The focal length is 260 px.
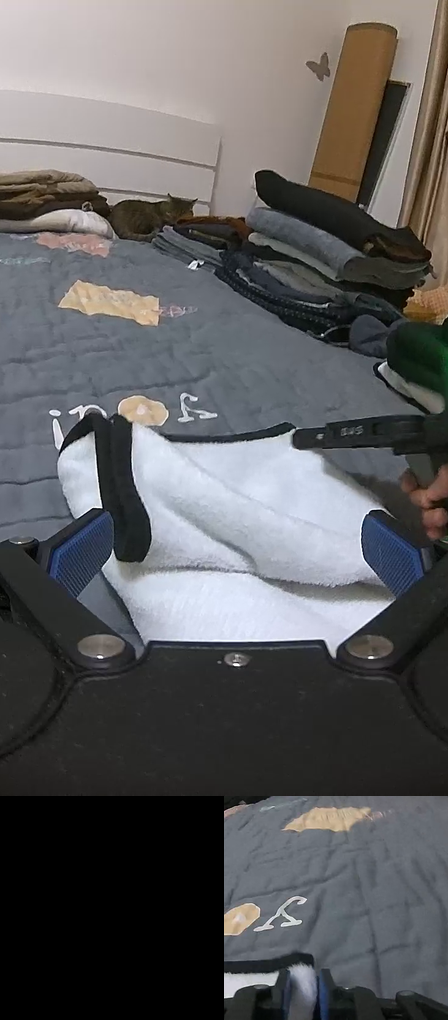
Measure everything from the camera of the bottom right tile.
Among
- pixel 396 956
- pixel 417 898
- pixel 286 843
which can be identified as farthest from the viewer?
pixel 286 843

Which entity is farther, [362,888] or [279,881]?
[279,881]

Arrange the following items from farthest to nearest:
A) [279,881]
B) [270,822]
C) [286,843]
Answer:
[270,822] → [286,843] → [279,881]

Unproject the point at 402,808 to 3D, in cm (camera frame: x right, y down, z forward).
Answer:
(16.2, -23.3, 57.5)

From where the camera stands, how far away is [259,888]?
0.359 m

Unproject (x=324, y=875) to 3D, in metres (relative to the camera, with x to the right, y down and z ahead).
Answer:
(-0.016, -0.044, 0.355)

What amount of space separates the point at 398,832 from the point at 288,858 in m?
0.199

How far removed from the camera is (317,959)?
0.226m

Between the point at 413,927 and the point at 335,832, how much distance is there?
33.2 cm

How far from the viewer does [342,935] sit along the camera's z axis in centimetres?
24.6

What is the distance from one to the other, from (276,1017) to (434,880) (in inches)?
10.06

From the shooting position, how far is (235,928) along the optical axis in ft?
0.935

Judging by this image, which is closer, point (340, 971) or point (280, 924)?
point (340, 971)

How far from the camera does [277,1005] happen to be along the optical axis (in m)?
0.086

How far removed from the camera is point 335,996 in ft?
0.315

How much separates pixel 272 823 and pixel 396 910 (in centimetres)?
53.6

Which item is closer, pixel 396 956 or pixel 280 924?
pixel 396 956

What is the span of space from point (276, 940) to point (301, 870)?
0.157 meters

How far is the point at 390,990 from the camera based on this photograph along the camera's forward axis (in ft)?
0.593

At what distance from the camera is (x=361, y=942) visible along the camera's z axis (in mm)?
232

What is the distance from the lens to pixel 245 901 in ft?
1.102

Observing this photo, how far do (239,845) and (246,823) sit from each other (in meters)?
0.233

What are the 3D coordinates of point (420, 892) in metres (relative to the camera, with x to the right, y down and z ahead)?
(0.093, -0.017, 0.276)
